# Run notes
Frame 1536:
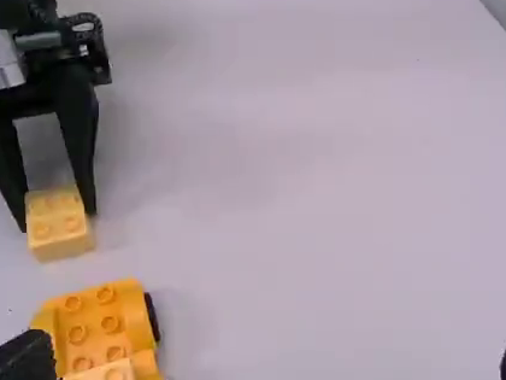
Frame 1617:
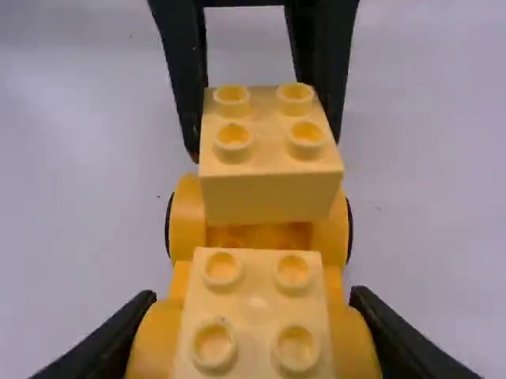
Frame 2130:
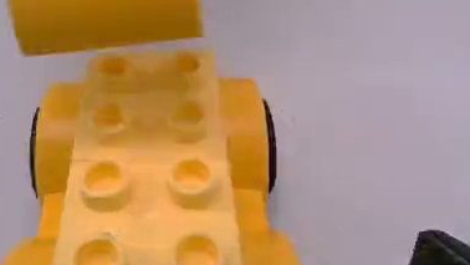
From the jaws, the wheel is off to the left as seen in the photo.
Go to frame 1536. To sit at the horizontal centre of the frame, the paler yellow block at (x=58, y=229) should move right.
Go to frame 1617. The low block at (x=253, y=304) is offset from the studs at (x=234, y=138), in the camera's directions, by 0 cm to the right, 4 cm down and 1 cm back.
